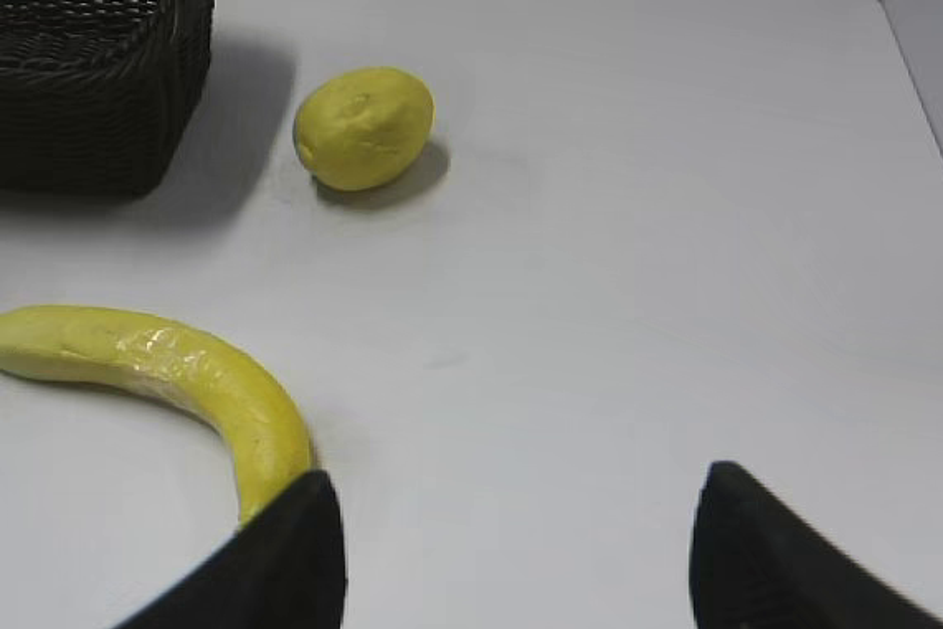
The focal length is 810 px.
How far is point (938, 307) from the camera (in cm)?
46.8
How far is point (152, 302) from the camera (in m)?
0.450
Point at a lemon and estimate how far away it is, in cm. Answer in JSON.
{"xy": [362, 126], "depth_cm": 46.9}
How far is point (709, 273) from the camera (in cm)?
48.0
